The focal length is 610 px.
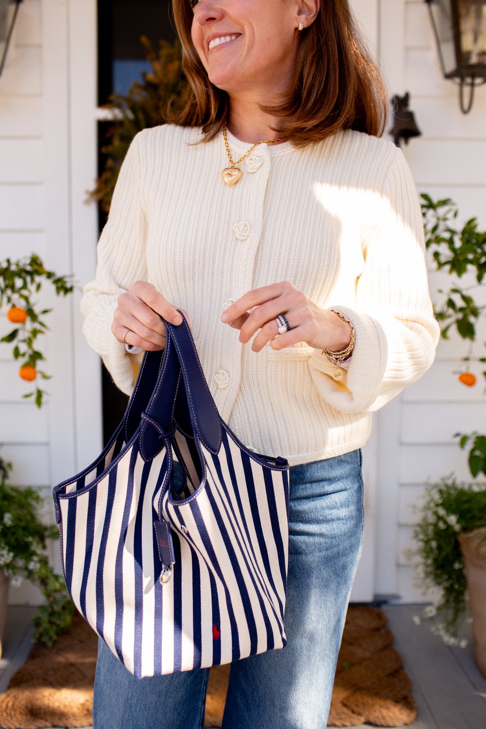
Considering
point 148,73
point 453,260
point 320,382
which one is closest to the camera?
point 320,382

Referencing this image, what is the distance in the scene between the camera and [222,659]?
0.90m

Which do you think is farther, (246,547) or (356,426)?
(356,426)

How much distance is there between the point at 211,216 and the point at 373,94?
1.48 feet

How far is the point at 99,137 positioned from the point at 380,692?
2.25m

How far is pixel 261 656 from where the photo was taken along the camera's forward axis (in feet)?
3.55

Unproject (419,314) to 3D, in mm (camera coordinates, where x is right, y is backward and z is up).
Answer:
(313, -1085, 89)

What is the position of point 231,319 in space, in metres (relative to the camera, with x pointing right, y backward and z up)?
(-0.02, -0.89, 0.07)

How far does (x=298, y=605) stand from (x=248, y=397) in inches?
14.7

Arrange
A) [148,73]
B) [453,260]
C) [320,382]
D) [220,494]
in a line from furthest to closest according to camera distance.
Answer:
[148,73] → [453,260] → [320,382] → [220,494]

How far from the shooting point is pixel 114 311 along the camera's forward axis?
110 centimetres

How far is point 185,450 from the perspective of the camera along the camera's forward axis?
964mm

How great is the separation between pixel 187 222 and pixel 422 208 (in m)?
1.27

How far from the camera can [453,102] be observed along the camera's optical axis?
7.73 ft

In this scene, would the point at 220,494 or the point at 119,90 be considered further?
the point at 119,90

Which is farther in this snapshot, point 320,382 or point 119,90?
point 119,90

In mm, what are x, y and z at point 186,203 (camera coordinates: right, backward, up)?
(-106, -1149, 303)

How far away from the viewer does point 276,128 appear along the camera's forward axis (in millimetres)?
1178

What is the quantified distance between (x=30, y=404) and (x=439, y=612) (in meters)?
1.85

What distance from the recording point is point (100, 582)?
0.89 meters

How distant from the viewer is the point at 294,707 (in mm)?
1063

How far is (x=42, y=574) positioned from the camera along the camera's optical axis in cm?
226

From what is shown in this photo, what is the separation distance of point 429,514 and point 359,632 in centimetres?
55
